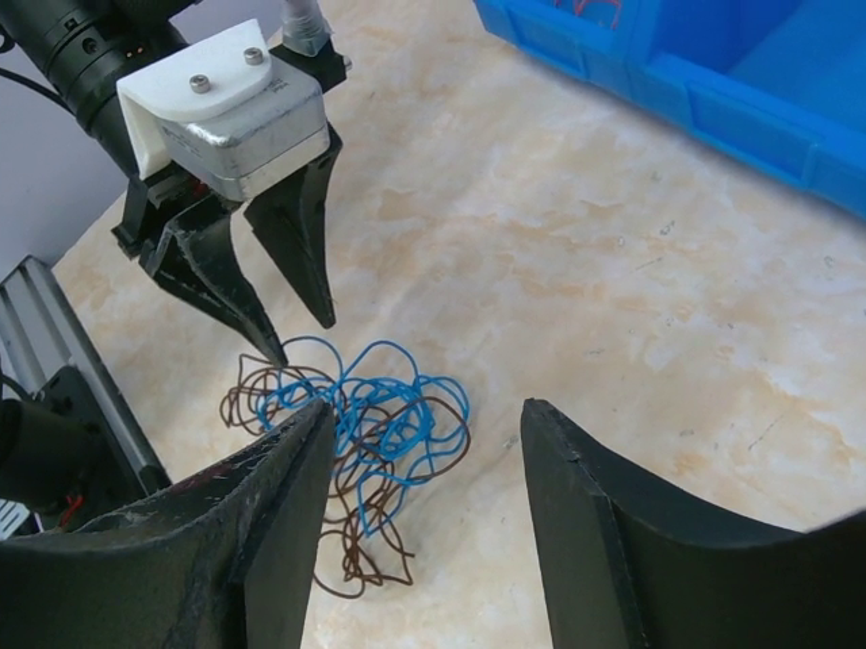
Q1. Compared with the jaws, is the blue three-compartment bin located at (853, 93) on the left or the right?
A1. right

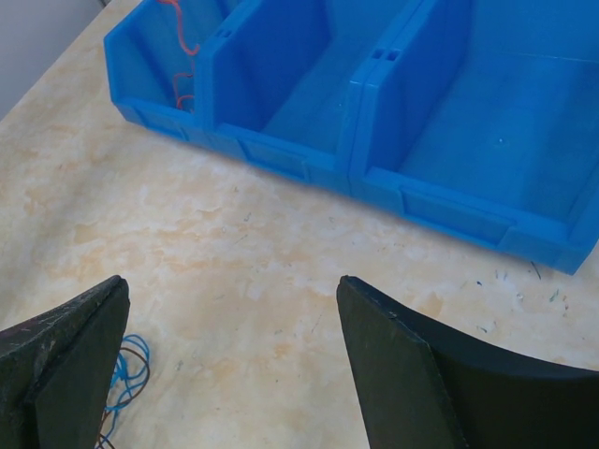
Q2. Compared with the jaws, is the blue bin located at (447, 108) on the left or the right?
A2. right

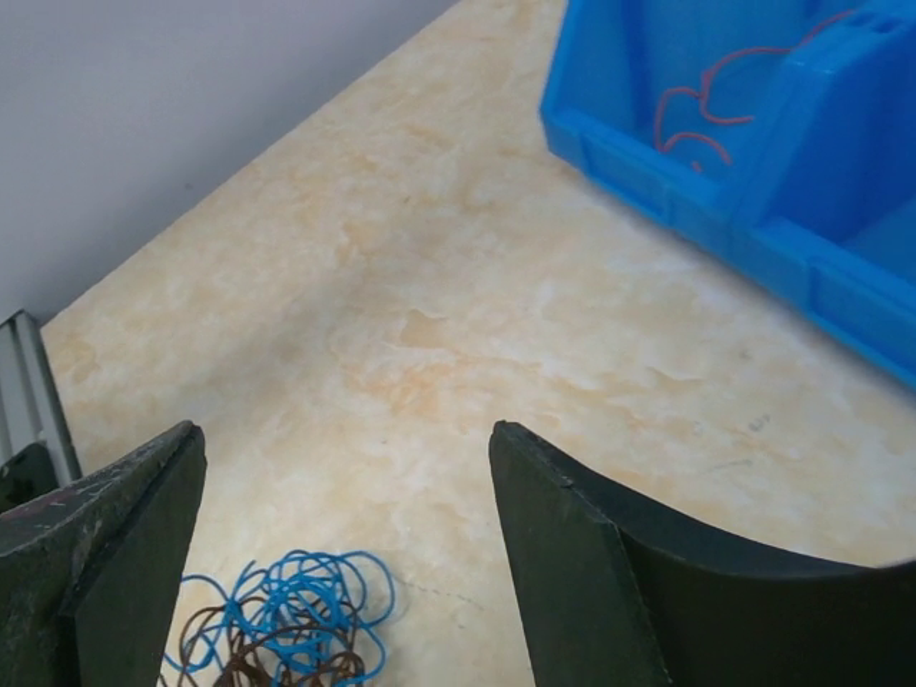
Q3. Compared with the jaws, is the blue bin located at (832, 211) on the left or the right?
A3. right

